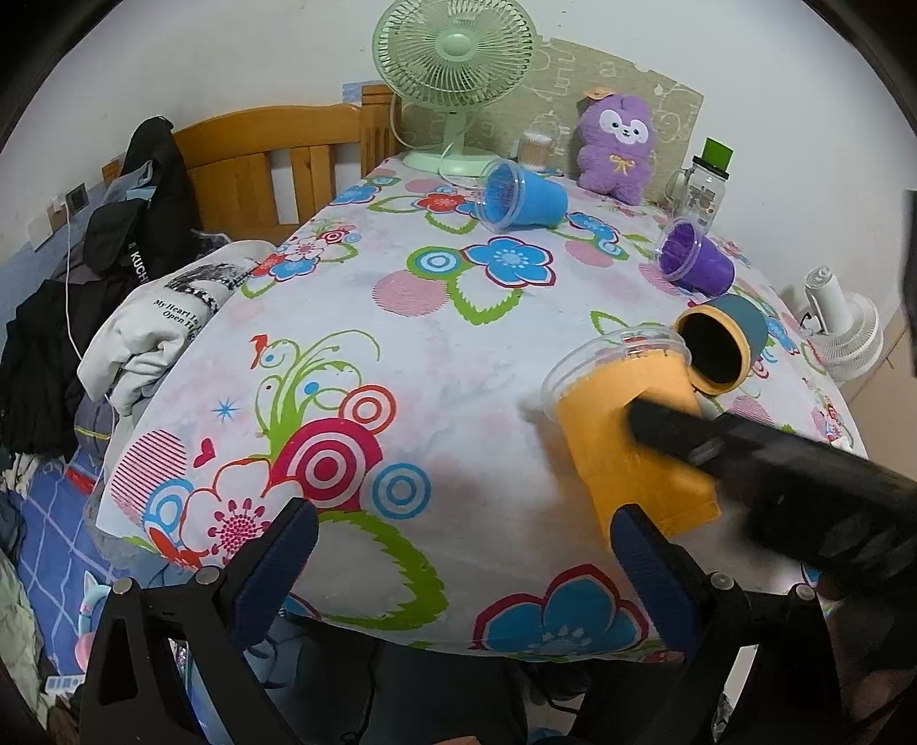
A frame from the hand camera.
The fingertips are 25 millimetres off the work surface.
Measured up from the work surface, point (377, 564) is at 0 millimetres.
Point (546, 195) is 46 millimetres above the work surface.
